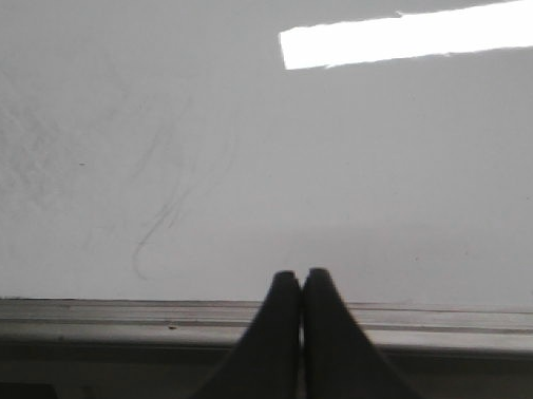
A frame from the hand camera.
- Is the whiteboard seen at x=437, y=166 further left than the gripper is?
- No.
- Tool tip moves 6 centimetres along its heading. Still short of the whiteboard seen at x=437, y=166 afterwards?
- Yes.
